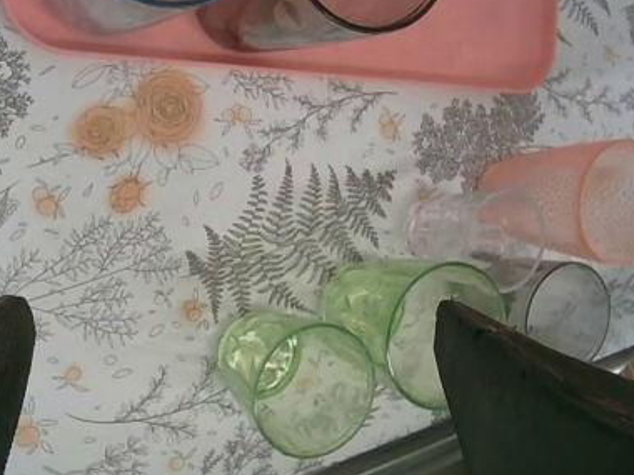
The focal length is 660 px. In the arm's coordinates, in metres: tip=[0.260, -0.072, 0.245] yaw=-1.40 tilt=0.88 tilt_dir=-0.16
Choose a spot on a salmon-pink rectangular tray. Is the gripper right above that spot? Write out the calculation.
Salmon-pink rectangular tray: pixel (489, 35)
Going straight down, the gripper lands at: (82, 240)
Offset right in the image: about 0.285 m
Offset up in the image: about 0.138 m
Image right, in the arm's axes = (cos(yaw), sin(yaw)) = (cos(-1.40), sin(-1.40)) = (0.170, -0.985)
Image up, in the arm's axes = (-sin(yaw), cos(yaw)) = (0.985, 0.170)
Move = offset right * image right + offset up * image up = 0.285 * (0.170, -0.985) + 0.138 * (0.985, 0.170) = (0.184, -0.257) m
Goal = tip + move = (0.260, -0.072) + (0.184, -0.257) = (0.444, -0.329) m
Distance to move = sqrt(0.184^2 + (-0.257)^2) = 0.316 m
Lined up (within 0.02 m)? 0.316 >= 0.02, so no
